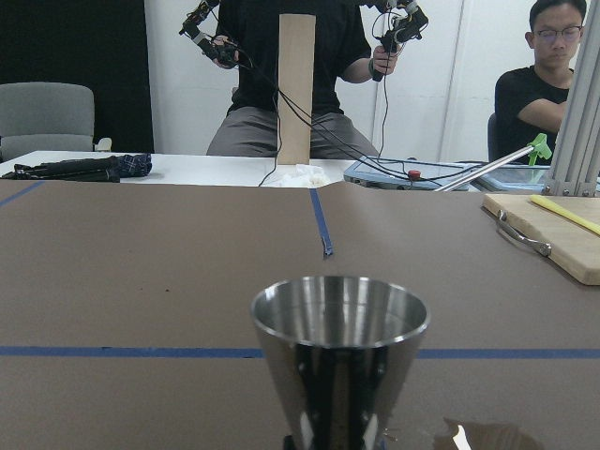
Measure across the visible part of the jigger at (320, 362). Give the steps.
Real size: about 5.1 cm
Opposite edges: (267, 362), (411, 362)
Size in pixels = 411 - 267 = 144 px
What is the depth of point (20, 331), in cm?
30.6
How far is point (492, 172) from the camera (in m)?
1.115
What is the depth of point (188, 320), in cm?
32.7
